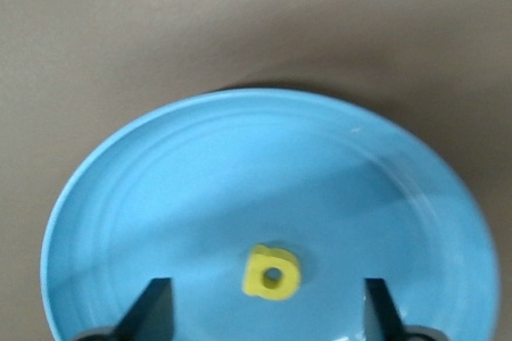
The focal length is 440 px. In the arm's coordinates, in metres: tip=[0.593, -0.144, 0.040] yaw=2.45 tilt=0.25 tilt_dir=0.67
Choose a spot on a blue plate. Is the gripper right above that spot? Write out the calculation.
Blue plate: at (215, 175)
Where the gripper would land: (277, 236)
Gap right in the picture ~ -0.026 m
Gap up in the picture ~ 0.032 m
Picture right, in the arm's axes = (cos(yaw), sin(yaw)) = (cos(2.45), sin(2.45)) = (-0.770, 0.638)
Picture up, in the arm's axes = (-sin(yaw), cos(yaw)) = (-0.638, -0.770)
Move = gap right * picture right + gap up * picture up = -0.026 * (-0.770, 0.638) + 0.032 * (-0.638, -0.770) = (0.000, -0.041) m
Goal = tip + move = (0.593, -0.144) + (0.000, -0.041) = (0.593, -0.185) m
Distance to move = sqrt(0.000**2 + (-0.041)**2) = 0.041 m
Lined up (within 0.02 m)? 0.041 >= 0.02, so no
